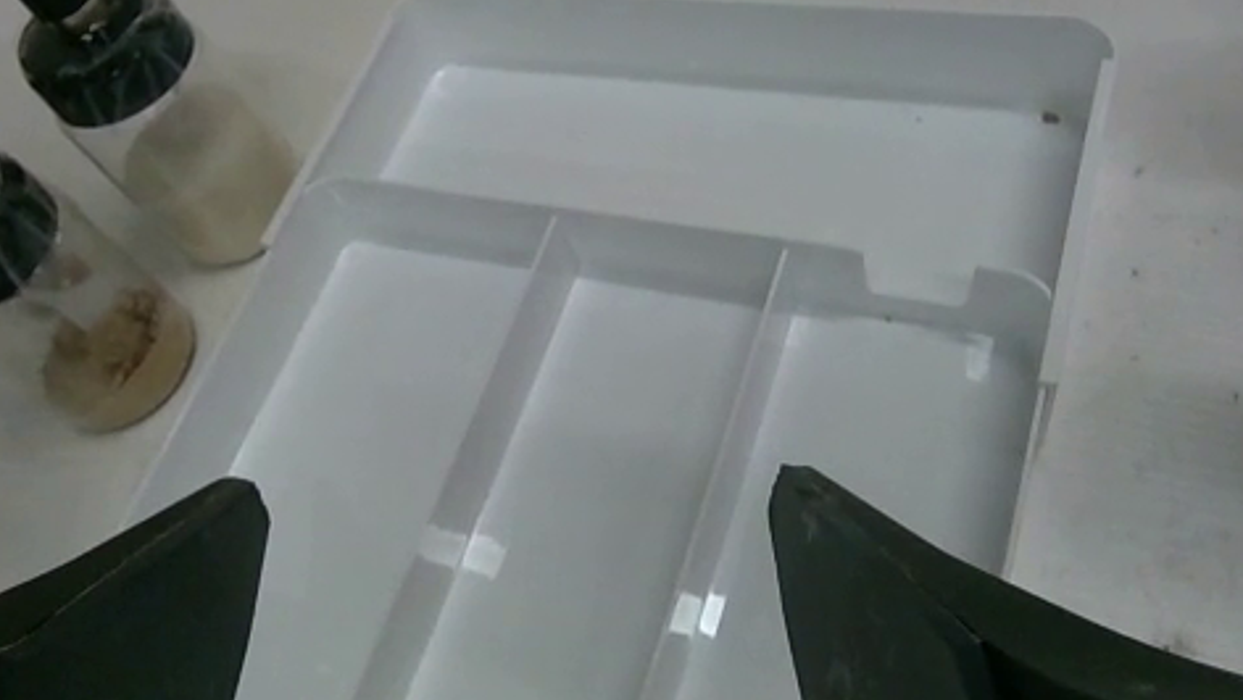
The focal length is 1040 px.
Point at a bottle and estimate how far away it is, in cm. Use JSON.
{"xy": [127, 77], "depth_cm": 35.4}
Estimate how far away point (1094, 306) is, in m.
0.323
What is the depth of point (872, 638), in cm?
10.3
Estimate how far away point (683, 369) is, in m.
0.349
